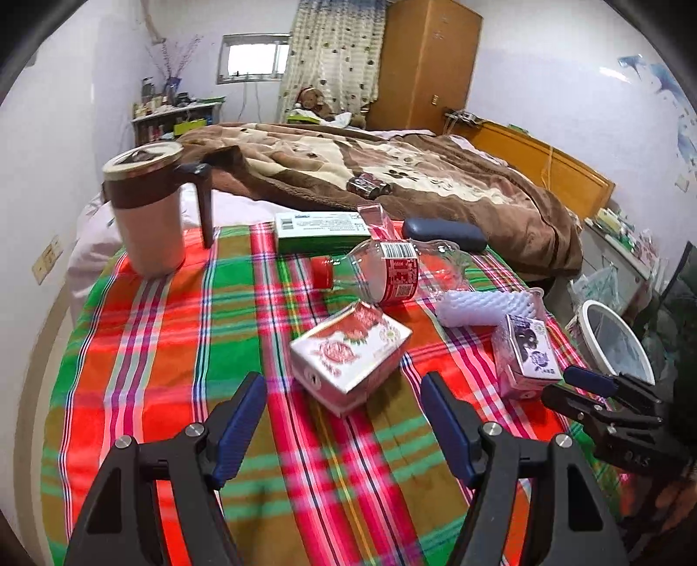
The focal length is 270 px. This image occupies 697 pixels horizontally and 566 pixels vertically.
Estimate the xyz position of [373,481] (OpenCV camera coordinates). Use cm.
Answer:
(1.7, 10.8, 13.8)

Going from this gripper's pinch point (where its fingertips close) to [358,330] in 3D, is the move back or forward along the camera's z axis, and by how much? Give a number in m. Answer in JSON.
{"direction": "forward", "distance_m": 0.050}

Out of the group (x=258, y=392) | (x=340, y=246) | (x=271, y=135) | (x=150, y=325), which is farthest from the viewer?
(x=271, y=135)

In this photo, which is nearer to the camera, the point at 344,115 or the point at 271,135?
the point at 271,135

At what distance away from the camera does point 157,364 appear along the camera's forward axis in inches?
6.63

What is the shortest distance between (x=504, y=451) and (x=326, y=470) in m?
0.11

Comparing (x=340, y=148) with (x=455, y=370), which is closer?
(x=455, y=370)

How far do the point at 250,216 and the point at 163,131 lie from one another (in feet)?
6.58

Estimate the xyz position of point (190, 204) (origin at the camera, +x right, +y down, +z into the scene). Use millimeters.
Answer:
(-328, -213, 466)

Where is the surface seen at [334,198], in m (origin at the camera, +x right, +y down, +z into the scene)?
(-0.024, -0.229, 0.543)

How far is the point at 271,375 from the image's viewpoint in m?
0.18

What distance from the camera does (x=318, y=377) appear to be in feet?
0.50

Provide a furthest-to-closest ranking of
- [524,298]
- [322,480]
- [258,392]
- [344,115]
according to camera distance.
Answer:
[344,115]
[524,298]
[322,480]
[258,392]

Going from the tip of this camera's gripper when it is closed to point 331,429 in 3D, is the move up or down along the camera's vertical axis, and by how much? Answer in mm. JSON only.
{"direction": "down", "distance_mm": 46}

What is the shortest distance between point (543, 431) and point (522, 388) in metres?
0.05

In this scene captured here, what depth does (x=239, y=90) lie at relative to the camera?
165.2cm

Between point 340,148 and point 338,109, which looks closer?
point 340,148

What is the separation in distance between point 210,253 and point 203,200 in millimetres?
80

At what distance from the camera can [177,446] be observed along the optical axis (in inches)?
2.46

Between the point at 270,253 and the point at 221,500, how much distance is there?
0.820 ft

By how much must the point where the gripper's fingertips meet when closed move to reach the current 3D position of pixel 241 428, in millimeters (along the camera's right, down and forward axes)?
(-37, 10, -46)

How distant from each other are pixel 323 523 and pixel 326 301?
0.18 m

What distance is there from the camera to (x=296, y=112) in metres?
1.87

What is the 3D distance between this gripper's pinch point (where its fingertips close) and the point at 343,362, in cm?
2.8

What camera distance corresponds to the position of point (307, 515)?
0.12 meters

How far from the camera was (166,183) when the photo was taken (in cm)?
18.3

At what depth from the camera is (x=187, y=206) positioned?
456mm
